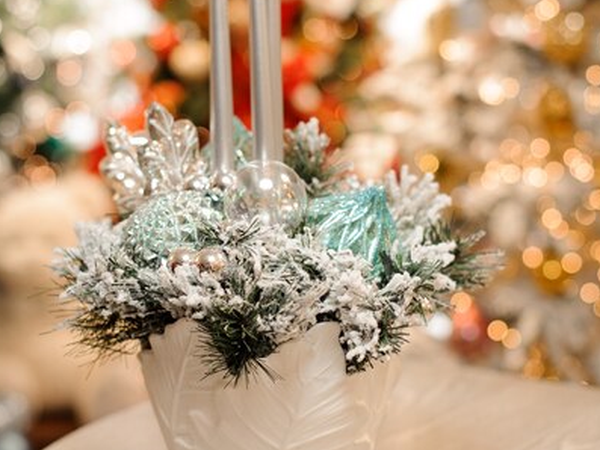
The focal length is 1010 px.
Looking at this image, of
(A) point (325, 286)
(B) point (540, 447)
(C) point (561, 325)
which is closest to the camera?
(A) point (325, 286)

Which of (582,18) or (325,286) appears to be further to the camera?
(582,18)

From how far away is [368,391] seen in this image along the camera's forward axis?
91 centimetres

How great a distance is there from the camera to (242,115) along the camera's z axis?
2777 mm

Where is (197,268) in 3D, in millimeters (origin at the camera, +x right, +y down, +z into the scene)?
(-84, 35, 823)

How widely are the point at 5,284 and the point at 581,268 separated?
5.01 feet

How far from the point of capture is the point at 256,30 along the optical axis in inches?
35.3

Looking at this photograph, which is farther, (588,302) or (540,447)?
(588,302)

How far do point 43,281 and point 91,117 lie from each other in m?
0.59

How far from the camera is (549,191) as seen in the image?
241 centimetres

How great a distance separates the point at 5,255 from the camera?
8.60 feet

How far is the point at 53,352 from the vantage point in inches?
111

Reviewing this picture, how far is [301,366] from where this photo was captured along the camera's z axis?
863 mm

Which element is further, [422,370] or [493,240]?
[493,240]

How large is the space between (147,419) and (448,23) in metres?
1.70

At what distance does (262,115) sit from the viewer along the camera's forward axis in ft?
3.00

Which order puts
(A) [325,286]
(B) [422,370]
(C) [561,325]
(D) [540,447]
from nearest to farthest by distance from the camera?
(A) [325,286] → (D) [540,447] → (B) [422,370] → (C) [561,325]

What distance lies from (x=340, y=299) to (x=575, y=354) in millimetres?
1745

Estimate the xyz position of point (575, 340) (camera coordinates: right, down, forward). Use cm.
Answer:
(66, 28, 243)

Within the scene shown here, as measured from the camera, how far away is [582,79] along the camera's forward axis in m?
2.50

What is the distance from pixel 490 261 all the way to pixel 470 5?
1967 mm

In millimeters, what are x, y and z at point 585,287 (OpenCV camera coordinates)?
(697, 153, 2478)

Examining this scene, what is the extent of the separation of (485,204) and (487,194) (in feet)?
0.09
